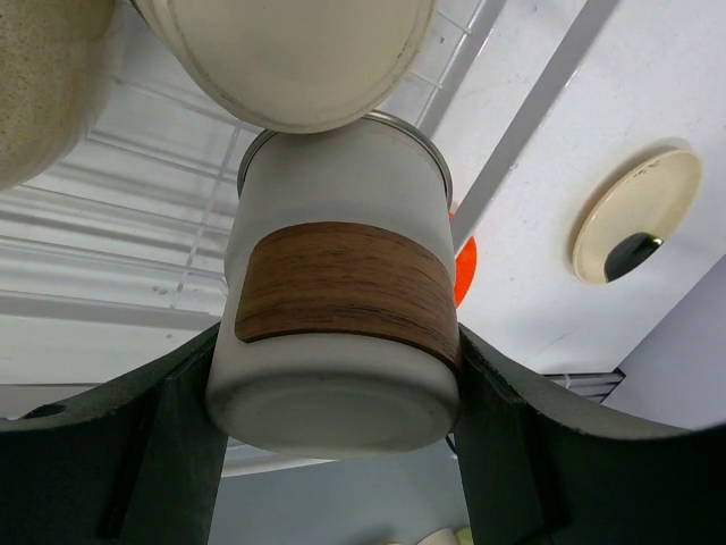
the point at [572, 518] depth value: 6.4 centimeters
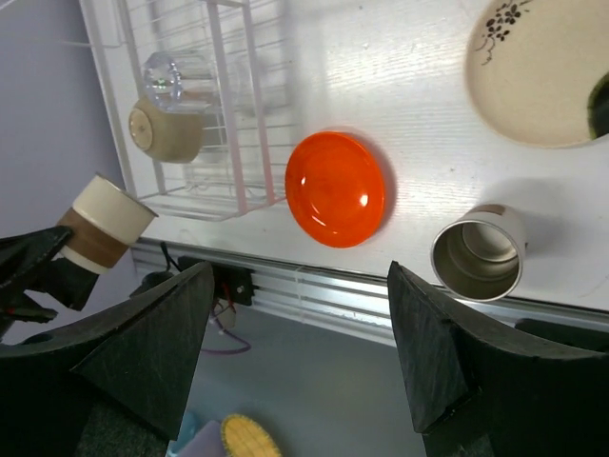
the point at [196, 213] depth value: 69.5 centimeters
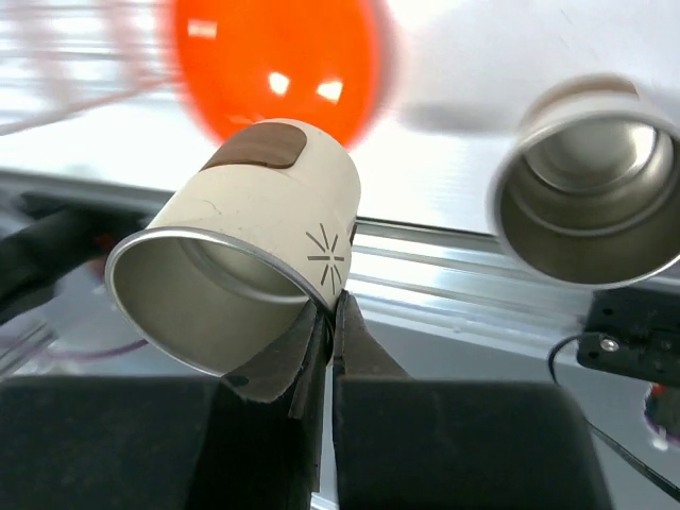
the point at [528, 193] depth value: 22.9 centimeters
